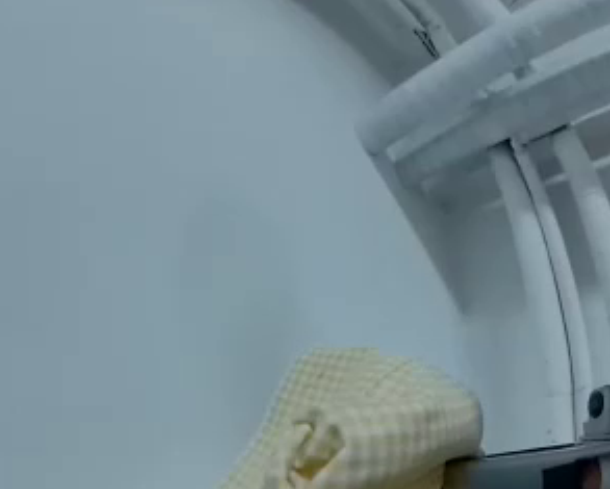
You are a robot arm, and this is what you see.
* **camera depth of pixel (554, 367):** 61cm
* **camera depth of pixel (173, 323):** 42cm
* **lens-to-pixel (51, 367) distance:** 29cm
